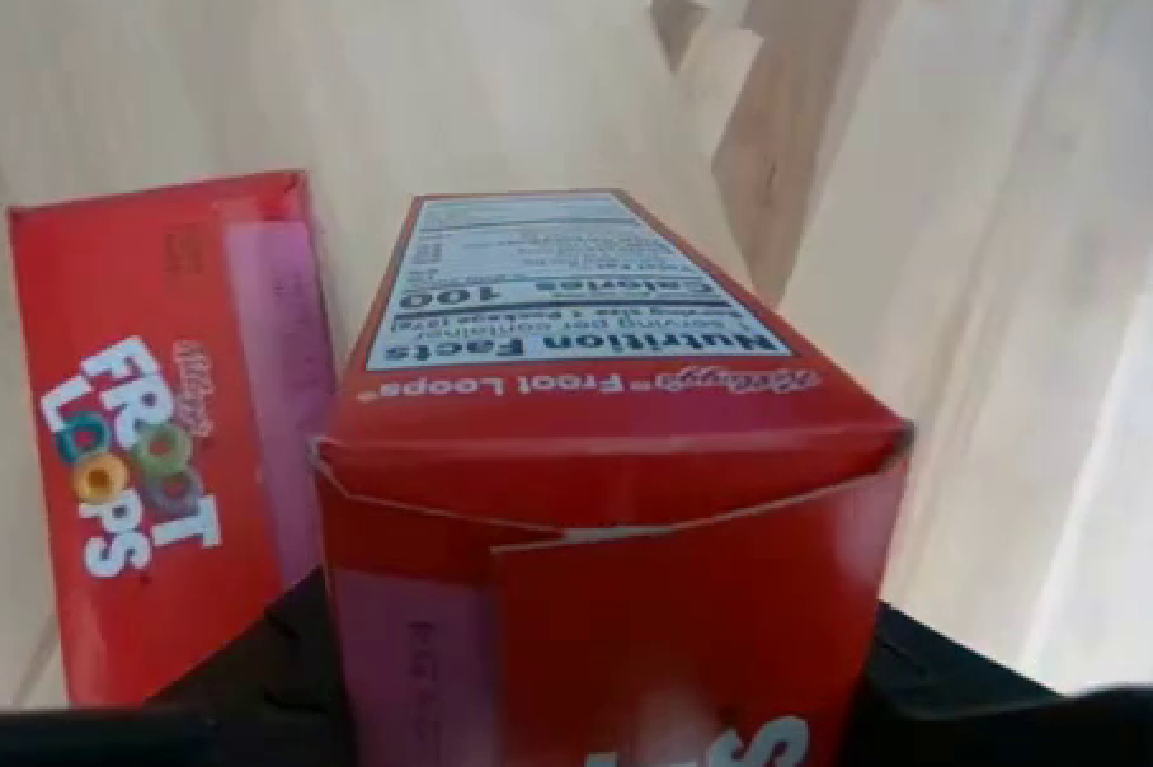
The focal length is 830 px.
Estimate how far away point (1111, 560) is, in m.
0.309
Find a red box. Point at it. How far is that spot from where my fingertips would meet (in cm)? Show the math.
Where the fingertips would meet: at (563, 547), depth ≈ 10.9 cm
Red box: at (610, 466), depth ≈ 5.6 cm
Ahead = object depth − fingertip depth = 5.6 − 10.9 = -5.3 cm
Right of the fingertips ≈ -0.2 cm
Down from the fingertips ≈ -1.5 cm
Distance = √(ahead² + right² + down²) = √((-5.3)² + (-0.2)² + (-1.5)²) = 5.5 cm
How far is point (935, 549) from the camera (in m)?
0.300
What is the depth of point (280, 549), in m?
0.100
